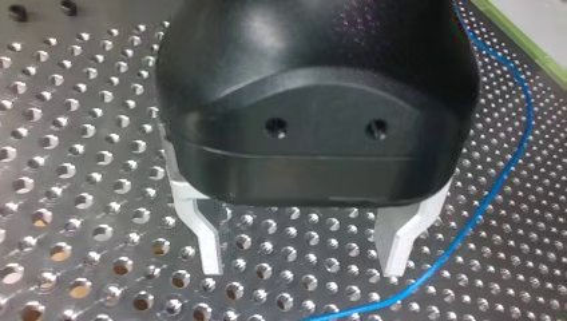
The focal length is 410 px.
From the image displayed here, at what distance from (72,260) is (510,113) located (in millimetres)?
454

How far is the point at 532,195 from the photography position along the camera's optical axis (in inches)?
14.88

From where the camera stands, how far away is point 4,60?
0.22 m

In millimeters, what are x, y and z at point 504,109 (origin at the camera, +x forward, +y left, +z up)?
(459, -244, 72)

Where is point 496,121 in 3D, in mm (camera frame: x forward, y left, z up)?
(441, -225, 56)

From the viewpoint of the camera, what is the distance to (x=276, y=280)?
22.6 centimetres

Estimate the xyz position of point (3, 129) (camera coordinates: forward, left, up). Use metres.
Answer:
(0.204, 0.143, 0.022)

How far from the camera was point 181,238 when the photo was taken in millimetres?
215

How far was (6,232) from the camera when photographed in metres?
0.19

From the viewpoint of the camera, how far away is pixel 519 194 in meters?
0.37

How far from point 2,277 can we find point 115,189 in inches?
2.46

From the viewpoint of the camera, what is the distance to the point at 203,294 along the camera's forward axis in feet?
0.68

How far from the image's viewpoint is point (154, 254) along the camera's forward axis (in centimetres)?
20.6

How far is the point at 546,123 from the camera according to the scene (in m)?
0.47
